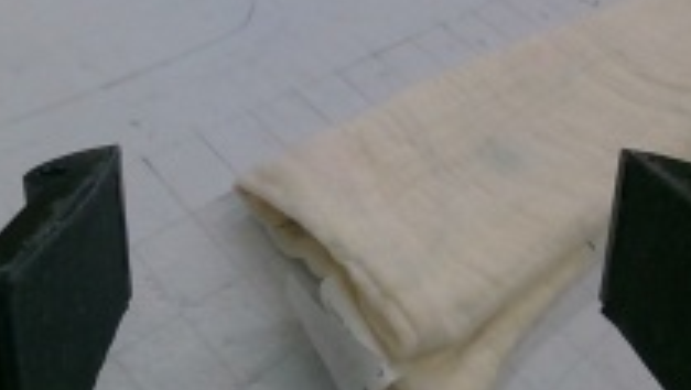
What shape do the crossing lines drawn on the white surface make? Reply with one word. Squares
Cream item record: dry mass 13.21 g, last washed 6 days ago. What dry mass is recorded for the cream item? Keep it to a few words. 13.21 g
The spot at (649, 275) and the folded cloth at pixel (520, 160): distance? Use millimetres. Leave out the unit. 127
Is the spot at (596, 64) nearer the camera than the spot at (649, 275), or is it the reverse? spot at (649, 275)
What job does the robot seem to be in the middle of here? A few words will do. Handling or folding fabric
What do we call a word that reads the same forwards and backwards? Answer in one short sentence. It is called a palindrome.
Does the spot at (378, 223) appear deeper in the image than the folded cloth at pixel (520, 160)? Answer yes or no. No
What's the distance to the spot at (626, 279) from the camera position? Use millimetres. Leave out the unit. 102
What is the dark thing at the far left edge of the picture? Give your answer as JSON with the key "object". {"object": "gripper finger"}
